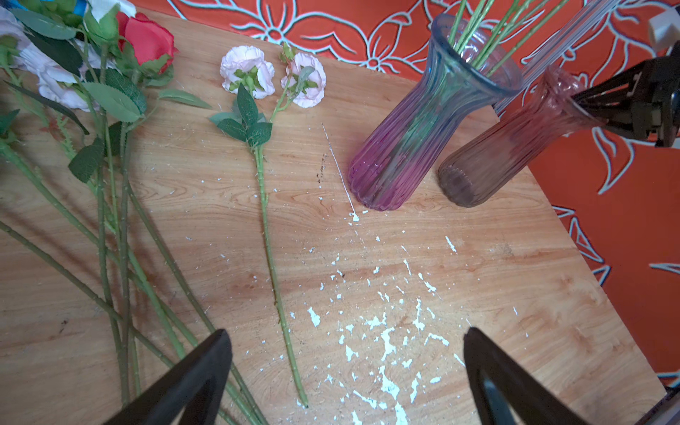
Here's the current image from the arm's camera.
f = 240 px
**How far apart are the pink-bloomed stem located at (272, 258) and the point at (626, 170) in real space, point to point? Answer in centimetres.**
Looks like 77 cm.

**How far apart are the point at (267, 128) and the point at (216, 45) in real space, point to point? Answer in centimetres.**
Looks like 21 cm.

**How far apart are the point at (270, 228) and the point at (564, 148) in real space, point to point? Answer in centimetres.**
Looks like 77 cm.

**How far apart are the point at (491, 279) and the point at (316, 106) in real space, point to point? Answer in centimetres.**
Looks like 42 cm.

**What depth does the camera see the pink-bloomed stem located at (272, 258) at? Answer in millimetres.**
It's 284 mm away.

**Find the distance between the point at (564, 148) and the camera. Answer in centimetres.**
63 cm from the camera.

